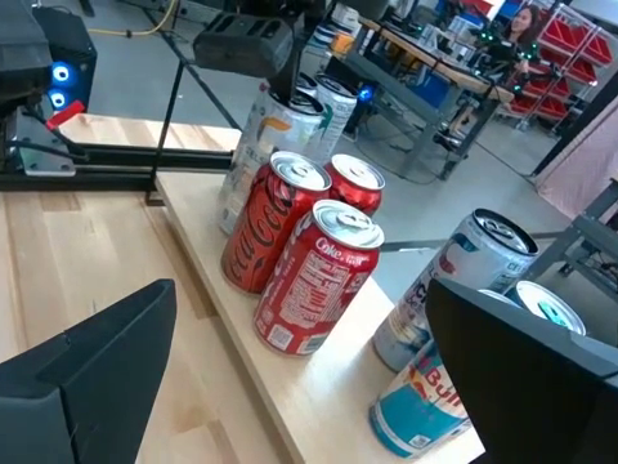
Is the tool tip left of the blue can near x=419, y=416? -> Yes.
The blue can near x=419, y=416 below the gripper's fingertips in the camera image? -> Yes.
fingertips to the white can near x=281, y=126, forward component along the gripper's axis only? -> Roughly 28.6cm ahead of the tips.
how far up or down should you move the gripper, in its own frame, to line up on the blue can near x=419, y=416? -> It's 17.0cm down.
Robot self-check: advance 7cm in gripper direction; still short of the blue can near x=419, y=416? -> Yes.
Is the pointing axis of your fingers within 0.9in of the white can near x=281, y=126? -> Yes.
